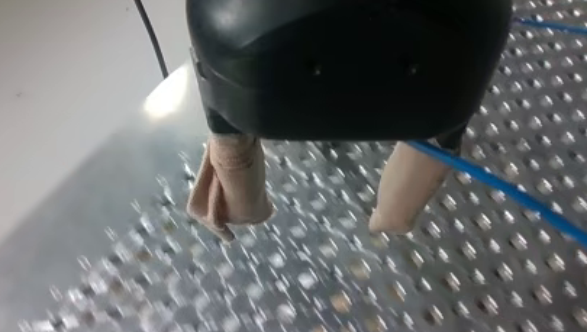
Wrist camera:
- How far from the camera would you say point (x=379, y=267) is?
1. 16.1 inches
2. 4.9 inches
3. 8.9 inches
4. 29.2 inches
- 3.
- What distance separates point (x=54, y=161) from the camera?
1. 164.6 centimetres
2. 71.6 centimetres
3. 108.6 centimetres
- 3.
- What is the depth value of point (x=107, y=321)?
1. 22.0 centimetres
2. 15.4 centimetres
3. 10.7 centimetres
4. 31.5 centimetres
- 1.
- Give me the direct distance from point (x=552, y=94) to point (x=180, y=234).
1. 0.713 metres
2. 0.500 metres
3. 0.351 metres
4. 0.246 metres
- 4.
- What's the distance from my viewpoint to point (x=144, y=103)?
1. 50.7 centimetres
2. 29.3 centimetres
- 2.
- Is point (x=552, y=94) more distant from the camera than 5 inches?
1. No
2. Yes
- 2.
